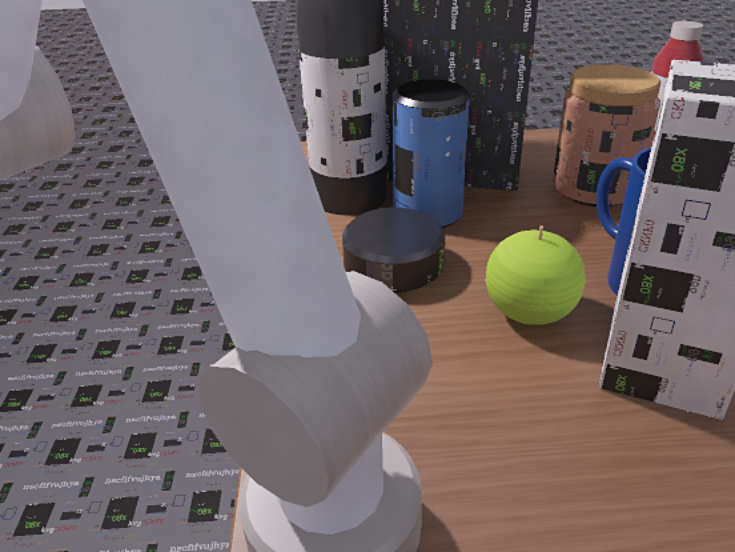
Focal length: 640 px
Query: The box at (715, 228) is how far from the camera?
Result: ~328 mm.
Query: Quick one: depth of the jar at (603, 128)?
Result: ~561 mm.
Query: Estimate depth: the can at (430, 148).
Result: ~535 mm.
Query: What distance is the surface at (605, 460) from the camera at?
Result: ~369 mm.
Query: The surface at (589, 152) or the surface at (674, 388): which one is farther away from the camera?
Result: The surface at (589, 152).
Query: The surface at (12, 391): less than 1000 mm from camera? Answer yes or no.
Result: No.
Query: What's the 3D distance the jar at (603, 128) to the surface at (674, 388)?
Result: ~264 mm.
